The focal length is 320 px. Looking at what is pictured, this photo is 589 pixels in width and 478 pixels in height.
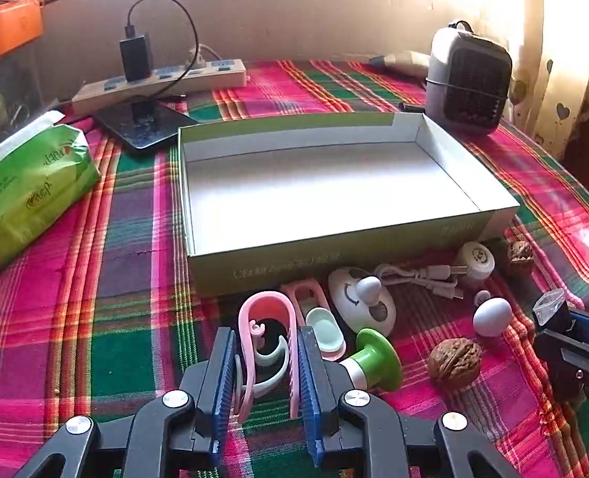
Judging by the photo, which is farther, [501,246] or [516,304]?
[501,246]

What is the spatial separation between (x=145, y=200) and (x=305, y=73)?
0.373 m

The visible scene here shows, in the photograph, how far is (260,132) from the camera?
0.267 metres

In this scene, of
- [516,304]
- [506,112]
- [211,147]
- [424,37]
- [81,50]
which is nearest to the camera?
[516,304]

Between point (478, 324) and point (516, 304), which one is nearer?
point (478, 324)

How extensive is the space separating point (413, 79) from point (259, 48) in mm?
292

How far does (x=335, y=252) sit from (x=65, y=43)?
58.8 centimetres

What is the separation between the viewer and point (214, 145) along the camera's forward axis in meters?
0.262

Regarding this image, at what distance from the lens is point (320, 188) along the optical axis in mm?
250

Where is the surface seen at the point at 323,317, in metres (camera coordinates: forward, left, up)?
(0.148, -0.014, -0.036)

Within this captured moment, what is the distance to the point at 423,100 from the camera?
1.470 ft

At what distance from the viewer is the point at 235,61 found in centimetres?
43.3

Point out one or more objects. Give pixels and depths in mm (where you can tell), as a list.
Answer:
- mint insert (319, 318)
- pink clip (267, 311): 121 mm

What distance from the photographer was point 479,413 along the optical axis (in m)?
0.134

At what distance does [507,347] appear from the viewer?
0.532ft

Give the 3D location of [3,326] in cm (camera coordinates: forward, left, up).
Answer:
(14.0, 18.8, -5.5)

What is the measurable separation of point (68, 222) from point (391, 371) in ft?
0.811

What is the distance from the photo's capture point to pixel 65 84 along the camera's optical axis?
1.408 feet
